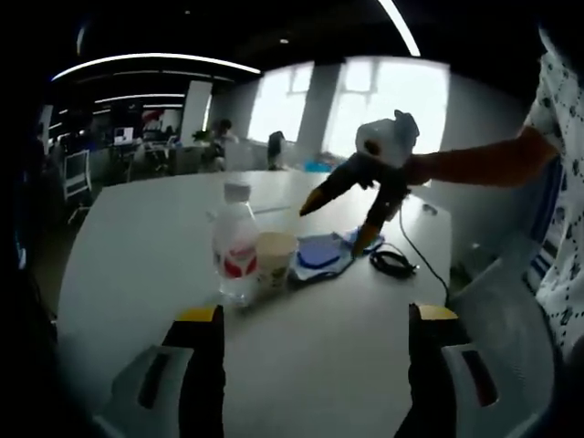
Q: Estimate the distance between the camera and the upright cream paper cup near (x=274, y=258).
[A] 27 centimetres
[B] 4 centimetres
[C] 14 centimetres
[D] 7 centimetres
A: [A]
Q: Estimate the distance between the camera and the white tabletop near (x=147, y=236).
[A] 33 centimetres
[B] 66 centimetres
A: [A]
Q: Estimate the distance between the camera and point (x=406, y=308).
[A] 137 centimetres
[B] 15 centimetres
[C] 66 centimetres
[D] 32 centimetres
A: [D]
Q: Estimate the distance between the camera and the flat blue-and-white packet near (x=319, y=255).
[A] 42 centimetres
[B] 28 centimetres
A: [A]
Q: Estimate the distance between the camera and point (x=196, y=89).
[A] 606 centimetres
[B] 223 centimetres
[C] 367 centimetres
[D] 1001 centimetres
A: [C]
